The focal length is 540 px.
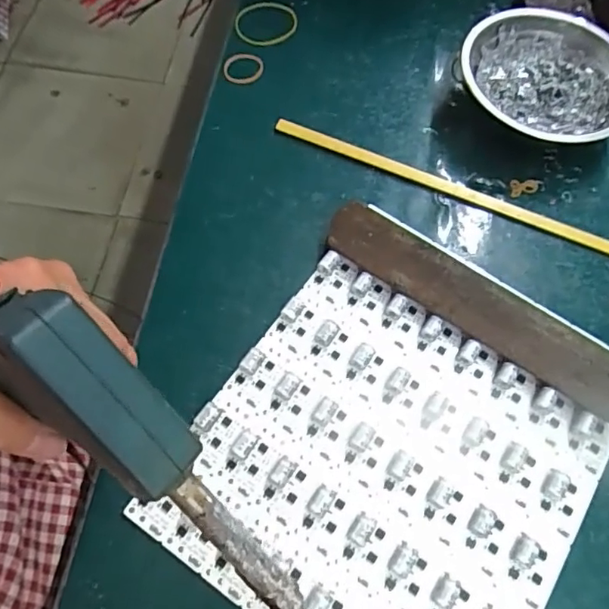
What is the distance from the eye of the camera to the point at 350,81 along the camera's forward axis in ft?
1.363

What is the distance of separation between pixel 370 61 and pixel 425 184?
12.4cm

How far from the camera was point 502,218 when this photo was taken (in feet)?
1.204

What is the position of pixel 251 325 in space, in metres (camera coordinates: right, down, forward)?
(-0.032, 0.013, 0.332)

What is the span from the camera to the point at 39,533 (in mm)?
344

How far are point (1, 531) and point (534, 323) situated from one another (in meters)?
0.329

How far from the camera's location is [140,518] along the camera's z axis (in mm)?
284

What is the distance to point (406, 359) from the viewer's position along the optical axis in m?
0.325

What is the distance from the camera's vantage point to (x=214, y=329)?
0.334 m

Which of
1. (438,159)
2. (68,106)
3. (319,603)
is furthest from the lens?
(68,106)

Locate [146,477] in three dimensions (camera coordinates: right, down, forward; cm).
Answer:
(-5.5, 6.1, 19.4)

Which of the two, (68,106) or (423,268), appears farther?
(68,106)

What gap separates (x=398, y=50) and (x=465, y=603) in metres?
0.391

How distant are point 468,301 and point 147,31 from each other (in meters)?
1.426

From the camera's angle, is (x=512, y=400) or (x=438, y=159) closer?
(x=512, y=400)

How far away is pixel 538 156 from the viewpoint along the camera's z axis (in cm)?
38.1

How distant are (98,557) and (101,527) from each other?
14 millimetres

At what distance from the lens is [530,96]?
0.405 m

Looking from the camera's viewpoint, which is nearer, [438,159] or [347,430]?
[347,430]

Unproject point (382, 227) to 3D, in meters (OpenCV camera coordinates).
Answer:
(0.049, -0.048, 0.331)

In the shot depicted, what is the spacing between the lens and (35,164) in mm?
1315

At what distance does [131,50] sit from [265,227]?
1.371 meters

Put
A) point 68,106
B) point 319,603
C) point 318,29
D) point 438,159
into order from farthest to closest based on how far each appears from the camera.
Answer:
point 68,106 > point 318,29 > point 438,159 > point 319,603
